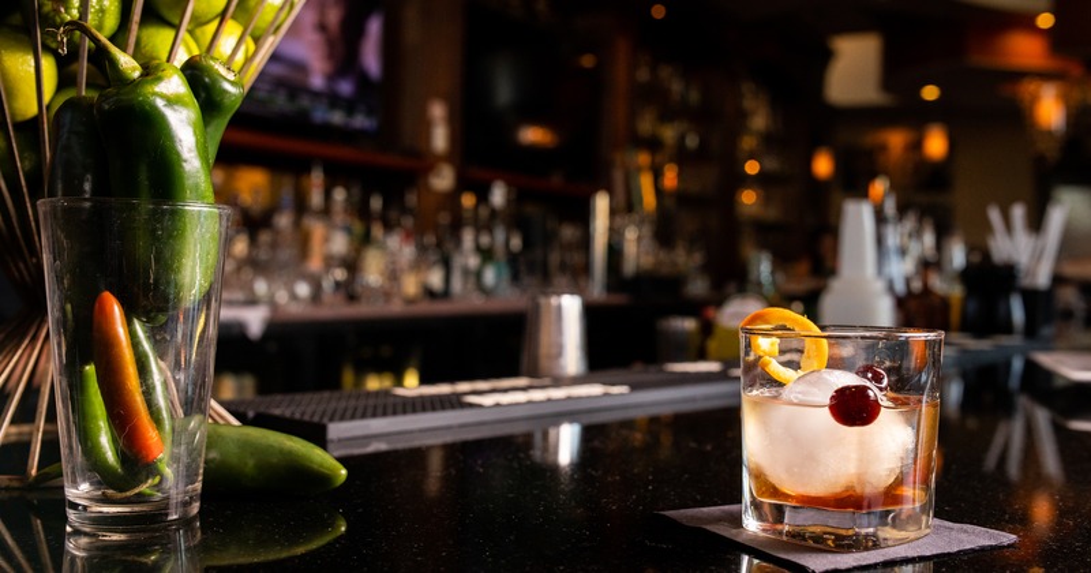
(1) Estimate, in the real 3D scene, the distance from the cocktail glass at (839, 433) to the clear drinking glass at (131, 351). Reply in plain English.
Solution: Straight line: 12.6 in.
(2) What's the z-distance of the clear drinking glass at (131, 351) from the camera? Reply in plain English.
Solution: I'd estimate 29.4 in.
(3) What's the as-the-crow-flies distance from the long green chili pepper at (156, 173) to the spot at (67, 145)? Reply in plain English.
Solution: Just about 2.0 in.
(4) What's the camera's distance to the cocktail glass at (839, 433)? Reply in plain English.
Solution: 30.2 in, roughly.
